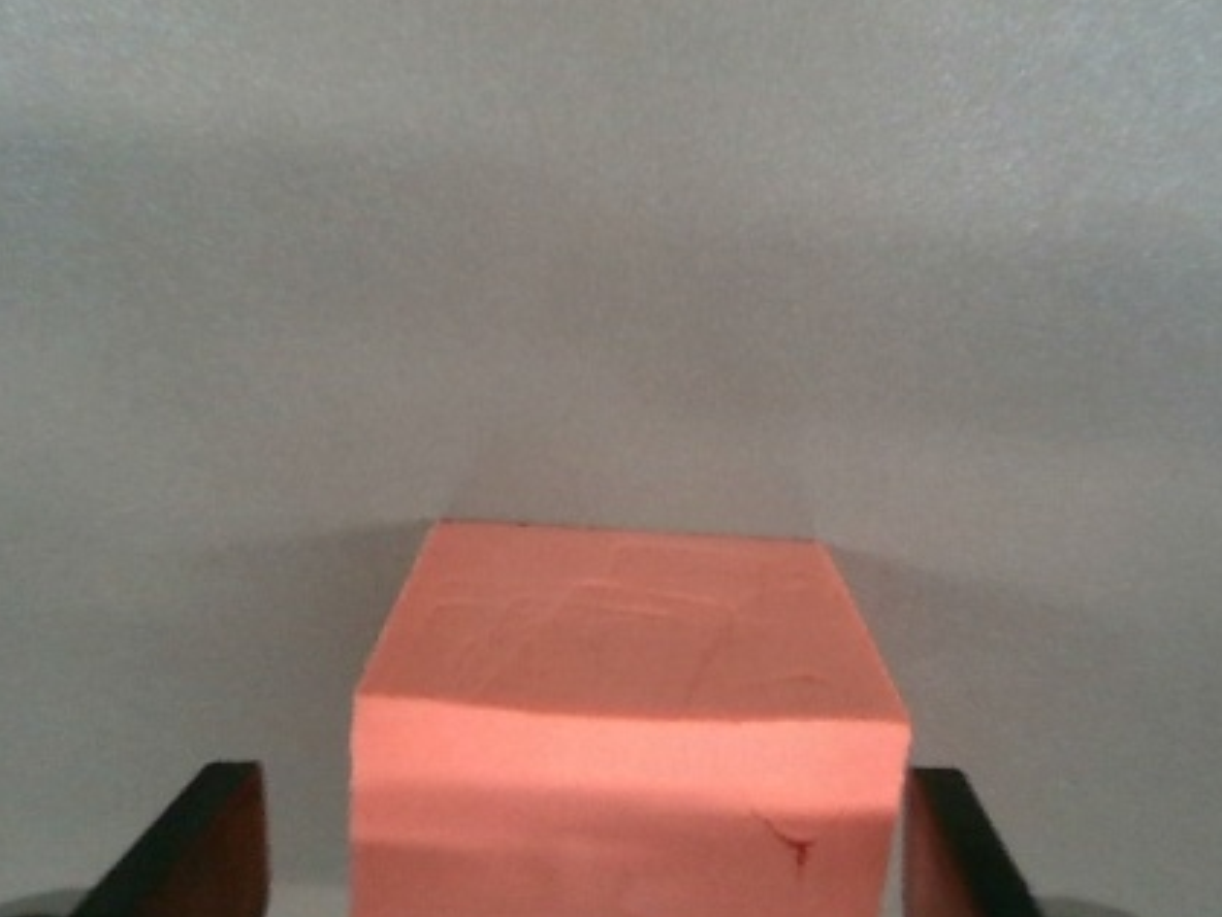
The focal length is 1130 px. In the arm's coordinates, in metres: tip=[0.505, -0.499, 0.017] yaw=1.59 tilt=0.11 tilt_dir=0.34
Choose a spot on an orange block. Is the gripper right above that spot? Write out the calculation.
Orange block: pixel (629, 819)
Going straight down, the gripper lands at: (584, 835)
Gap right in the picture ≈ 0.007 m
Gap up in the picture ≈ 0.025 m
Picture right, in the arm's axes = (cos(yaw), sin(yaw)) = (cos(1.59), sin(1.59)) = (-0.019, 1.000)
Picture up, in the arm's axes = (-sin(yaw), cos(yaw)) = (-1.000, -0.019)
Move = gap right * picture right + gap up * picture up = 0.007 * (-0.019, 1.000) + 0.025 * (-1.000, -0.019) = (-0.025, 0.007) m
Target = tip + move = (0.505, -0.499) + (-0.025, 0.007) = (0.480, -0.492) m
Distance to move = sqrt((-0.025)^2 + 0.007^2) = 0.026 m
Lined up (within 0.02 m)? 0.026 >= 0.02, so no
